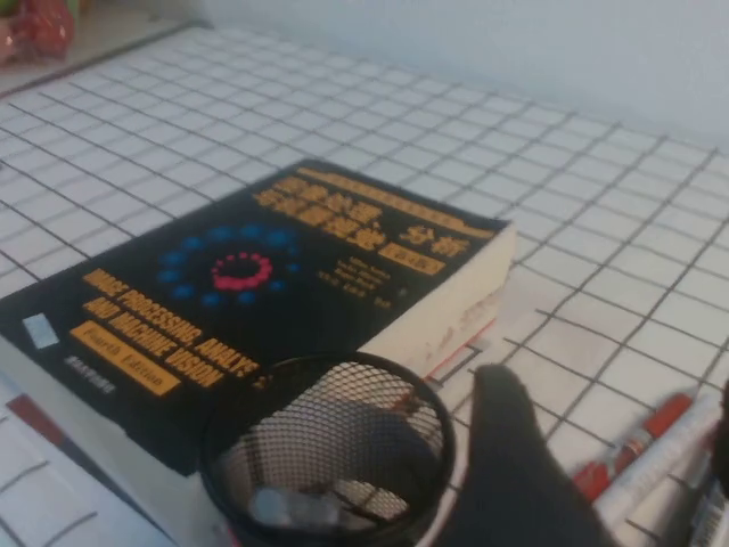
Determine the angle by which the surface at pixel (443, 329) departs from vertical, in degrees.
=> 2
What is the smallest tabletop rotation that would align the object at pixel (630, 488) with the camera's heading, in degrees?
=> 48
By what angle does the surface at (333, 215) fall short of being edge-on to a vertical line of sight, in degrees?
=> 90
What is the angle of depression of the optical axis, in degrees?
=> 34
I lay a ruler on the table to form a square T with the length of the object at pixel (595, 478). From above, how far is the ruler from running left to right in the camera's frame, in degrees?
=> 50
